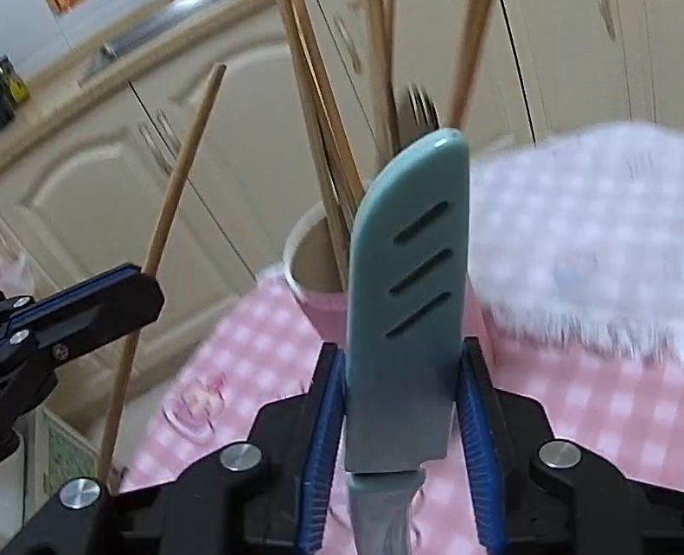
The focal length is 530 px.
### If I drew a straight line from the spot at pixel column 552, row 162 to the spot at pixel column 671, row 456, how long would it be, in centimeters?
roughly 25.4 centimeters

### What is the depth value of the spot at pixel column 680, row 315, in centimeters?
I'd say 25.8 centimeters.

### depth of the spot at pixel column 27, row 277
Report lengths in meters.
It's 1.066 meters away.

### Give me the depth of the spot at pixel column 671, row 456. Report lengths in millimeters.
Depth: 214 millimeters.

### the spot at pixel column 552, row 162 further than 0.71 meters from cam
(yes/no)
no

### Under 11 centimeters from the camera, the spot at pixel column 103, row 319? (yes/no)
no

